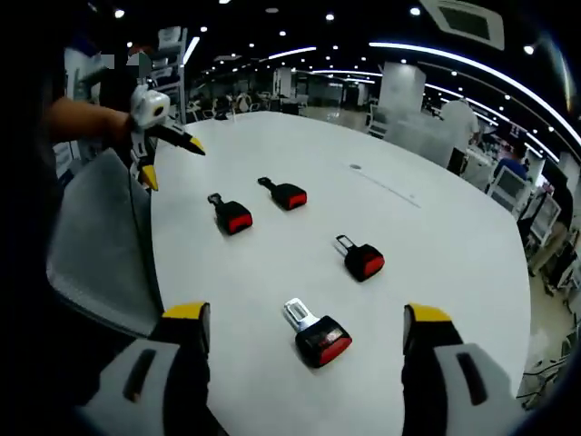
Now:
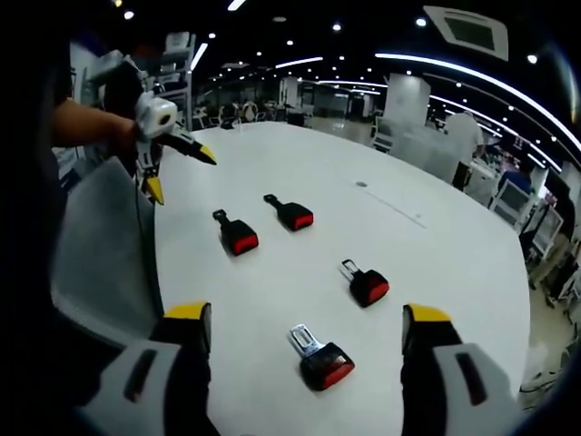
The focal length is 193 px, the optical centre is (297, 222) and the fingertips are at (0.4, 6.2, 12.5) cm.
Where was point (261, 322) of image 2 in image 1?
[256, 298]
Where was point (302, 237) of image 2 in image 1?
[296, 215]
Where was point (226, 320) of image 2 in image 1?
[222, 300]
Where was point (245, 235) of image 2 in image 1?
[239, 215]
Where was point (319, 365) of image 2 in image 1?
[315, 341]
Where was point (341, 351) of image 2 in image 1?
[338, 325]
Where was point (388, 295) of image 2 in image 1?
[383, 269]
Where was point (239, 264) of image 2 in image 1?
[233, 243]
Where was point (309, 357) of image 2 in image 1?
[304, 331]
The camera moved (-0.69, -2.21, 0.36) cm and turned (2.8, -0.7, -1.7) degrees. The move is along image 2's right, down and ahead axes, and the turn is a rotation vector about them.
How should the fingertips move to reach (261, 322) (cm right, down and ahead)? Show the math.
In image 1: (256, 298)
Lens distortion: too large to triangulate
Depth ≈ 22.6 cm
Right of the camera ≈ -4.6 cm
Down from the camera ≈ 13.1 cm
Offset = (right, down, depth) − fingertips = (-4.6, 13.1, 22.6) − (0.4, 6.2, 12.5) = (-5.0, 6.9, 10.1) cm
Between the fingers? no
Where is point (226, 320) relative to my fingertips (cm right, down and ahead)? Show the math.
In image 1: (222, 300)
Lens distortion: too large to triangulate
Depth ≈ 22.1 cm
Right of the camera ≈ -9.4 cm
Down from the camera ≈ 13.1 cm
Offset = (right, down, depth) − fingertips = (-9.4, 13.1, 22.1) − (0.4, 6.2, 12.5) = (-9.8, 6.9, 9.6) cm
Between the fingers? no
